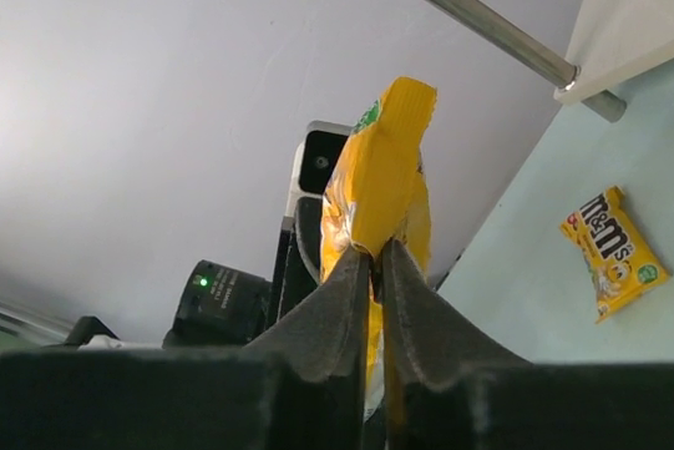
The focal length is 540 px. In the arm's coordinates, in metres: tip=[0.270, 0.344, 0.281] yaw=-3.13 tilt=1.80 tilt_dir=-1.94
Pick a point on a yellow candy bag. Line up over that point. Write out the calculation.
Yellow candy bag: pixel (374, 205)
Spot straight below the gripper: (374, 250)
Offset right in the image ≈ 0.016 m
Offset up in the image ≈ -0.009 m, ignoring height (the point only appears above the landing spot because of the viewpoint)
Image right, in the arm's axes = (cos(yaw), sin(yaw)) = (cos(-3.13), sin(-3.13)) = (-1.000, -0.012)
Image up, in the arm's axes = (-sin(yaw), cos(yaw)) = (0.012, -1.000)
Move = offset right · image right + offset up · image up = 0.016 · (-1.000, -0.012) + (-0.009) · (0.012, -1.000) = (-0.016, 0.009) m
Target = tip + move = (0.270, 0.344) + (-0.016, 0.009) = (0.254, 0.353) m
Length of the move = √((-0.016)² + 0.009²) = 0.018 m
Already lined up (within 0.02 m)? 0.018 < 0.02, so yes
